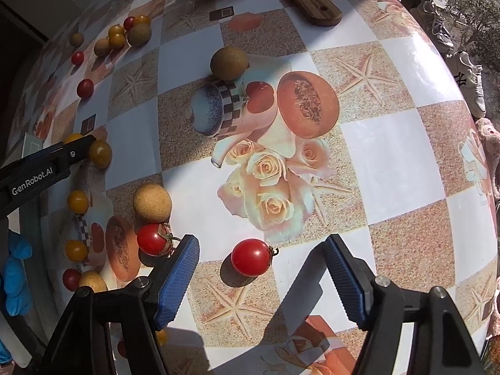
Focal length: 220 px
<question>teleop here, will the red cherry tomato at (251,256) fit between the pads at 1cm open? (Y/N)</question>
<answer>N</answer>
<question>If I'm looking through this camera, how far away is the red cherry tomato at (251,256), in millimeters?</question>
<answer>111mm from the camera.</answer>
